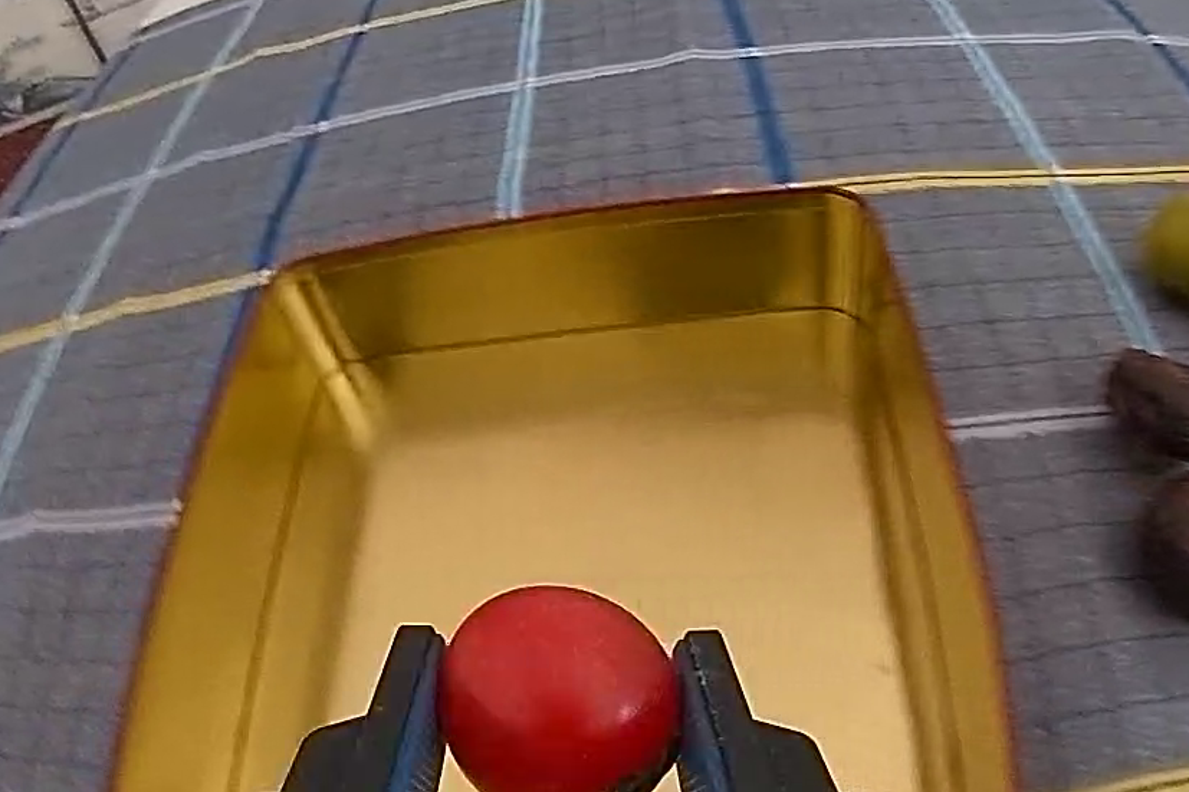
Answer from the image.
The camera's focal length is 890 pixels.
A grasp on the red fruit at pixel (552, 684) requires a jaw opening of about 3 cm.
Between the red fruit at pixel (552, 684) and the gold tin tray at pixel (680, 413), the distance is 16 cm.
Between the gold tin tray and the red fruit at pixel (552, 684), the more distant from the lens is the gold tin tray.
